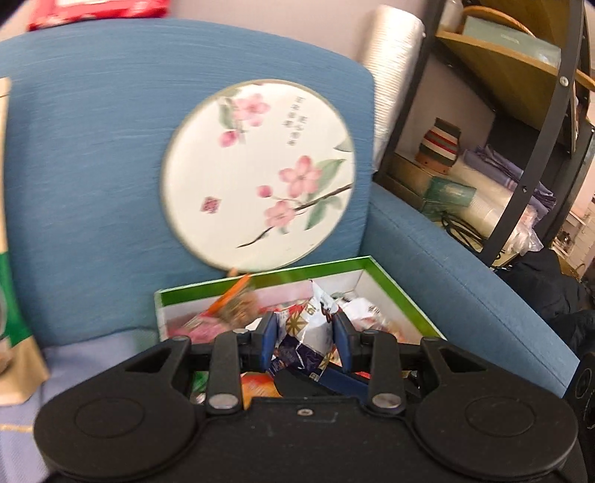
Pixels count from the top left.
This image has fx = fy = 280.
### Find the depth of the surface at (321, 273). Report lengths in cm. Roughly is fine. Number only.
34

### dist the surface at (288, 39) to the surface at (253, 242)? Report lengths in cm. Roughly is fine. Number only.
24

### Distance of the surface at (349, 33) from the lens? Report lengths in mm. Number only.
318

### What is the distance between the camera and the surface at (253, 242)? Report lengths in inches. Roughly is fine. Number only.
11

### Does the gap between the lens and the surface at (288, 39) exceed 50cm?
No.

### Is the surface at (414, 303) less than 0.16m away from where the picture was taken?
No.

